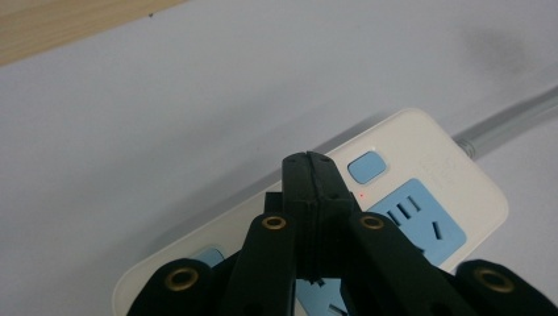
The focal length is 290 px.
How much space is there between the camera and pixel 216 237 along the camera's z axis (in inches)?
4.45

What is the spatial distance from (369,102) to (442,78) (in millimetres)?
64

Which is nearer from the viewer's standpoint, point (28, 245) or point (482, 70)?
point (28, 245)

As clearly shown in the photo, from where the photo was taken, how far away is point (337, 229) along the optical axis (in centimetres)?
7.9

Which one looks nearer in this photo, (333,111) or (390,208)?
(390,208)

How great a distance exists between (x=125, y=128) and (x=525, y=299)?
0.178m

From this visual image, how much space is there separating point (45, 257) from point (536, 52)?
1.157ft

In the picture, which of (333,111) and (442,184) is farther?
(333,111)

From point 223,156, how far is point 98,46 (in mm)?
114

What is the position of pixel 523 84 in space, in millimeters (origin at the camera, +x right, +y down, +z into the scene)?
(180, -54, 210)

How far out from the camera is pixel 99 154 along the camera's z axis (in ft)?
0.507

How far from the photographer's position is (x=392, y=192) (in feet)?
0.419

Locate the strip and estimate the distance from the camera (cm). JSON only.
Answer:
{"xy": [421, 171], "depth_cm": 13.4}

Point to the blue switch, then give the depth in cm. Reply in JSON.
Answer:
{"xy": [366, 166], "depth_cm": 13.2}

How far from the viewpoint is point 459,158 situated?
139 mm

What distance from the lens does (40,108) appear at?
0.162 m

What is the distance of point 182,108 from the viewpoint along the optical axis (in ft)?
0.562

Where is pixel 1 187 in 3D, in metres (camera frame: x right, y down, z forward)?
(-0.139, 0.015, 0.143)

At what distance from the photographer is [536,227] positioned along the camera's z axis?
0.164 m
